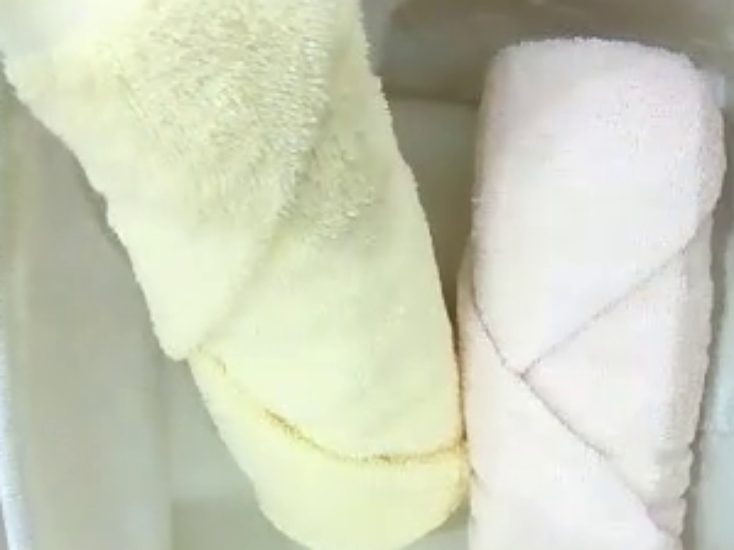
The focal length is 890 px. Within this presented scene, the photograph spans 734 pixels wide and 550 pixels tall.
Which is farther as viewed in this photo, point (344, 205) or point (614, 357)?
point (614, 357)

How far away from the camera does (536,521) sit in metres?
0.264

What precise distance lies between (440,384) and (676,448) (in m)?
0.076

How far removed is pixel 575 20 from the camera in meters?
0.274

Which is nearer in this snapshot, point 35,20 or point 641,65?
point 35,20

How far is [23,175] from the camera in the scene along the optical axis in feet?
0.761

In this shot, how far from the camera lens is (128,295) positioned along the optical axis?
0.310 m

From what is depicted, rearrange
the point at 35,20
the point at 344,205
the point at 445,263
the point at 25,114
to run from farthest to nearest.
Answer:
the point at 445,263
the point at 25,114
the point at 344,205
the point at 35,20

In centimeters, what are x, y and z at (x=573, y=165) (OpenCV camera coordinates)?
(5.5, -3.0, 23.8)

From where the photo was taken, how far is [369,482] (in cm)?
26.1

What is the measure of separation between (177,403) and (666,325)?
0.187 metres

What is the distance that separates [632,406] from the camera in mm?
251

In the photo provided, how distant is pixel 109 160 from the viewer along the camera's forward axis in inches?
7.20

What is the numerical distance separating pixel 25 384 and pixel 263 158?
97mm

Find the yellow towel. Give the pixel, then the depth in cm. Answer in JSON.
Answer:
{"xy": [256, 190], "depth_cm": 18.7}

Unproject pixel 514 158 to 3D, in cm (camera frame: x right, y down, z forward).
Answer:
(4.0, -3.3, 24.6)

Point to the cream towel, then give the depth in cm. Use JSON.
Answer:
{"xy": [578, 359], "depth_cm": 24.8}

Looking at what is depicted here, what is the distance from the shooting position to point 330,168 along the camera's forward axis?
195 millimetres

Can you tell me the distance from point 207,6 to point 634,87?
12.4 centimetres
